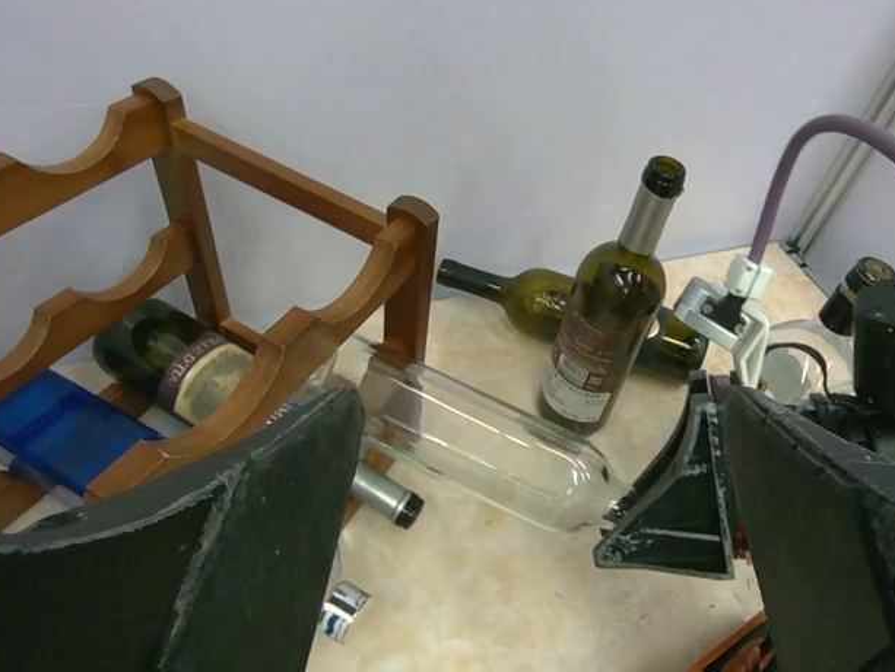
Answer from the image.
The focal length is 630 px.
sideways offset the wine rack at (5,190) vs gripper 30 cm to the left
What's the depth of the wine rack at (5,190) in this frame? approximately 35 cm
